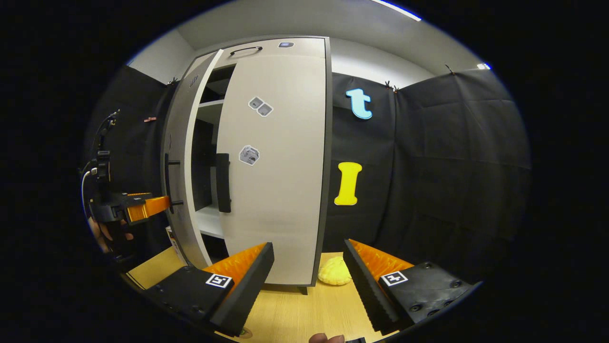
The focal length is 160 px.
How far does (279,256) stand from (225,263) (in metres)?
0.333

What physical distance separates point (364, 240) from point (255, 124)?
46.89 inches

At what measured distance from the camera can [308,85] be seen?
32.1 centimetres

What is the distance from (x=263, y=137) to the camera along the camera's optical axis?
1.074ft

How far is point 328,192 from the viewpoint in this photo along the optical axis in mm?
352

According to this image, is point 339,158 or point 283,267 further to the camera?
point 339,158

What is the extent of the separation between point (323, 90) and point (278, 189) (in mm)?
298

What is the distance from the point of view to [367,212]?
3.395ft

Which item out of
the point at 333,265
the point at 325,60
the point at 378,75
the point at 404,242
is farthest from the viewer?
the point at 378,75

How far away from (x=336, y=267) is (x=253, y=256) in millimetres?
587

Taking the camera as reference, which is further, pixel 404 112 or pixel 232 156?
pixel 404 112

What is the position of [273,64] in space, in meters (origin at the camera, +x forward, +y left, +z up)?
(0.306, 0.088, 0.343)

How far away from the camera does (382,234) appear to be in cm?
101.8

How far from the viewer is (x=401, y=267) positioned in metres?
0.071

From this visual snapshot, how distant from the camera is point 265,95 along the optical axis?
1.036ft

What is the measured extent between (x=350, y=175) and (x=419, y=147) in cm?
53.2

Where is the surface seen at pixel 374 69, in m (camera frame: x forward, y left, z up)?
(0.984, -0.637, 1.112)

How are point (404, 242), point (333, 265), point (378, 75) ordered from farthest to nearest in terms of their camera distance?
point (378, 75)
point (404, 242)
point (333, 265)

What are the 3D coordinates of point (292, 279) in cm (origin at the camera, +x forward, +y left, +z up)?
(38.6, 4.2, -38.7)

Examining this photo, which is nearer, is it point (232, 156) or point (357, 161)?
point (232, 156)

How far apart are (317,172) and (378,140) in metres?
0.864

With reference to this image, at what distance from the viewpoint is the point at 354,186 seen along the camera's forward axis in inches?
39.43

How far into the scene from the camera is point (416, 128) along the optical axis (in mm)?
789
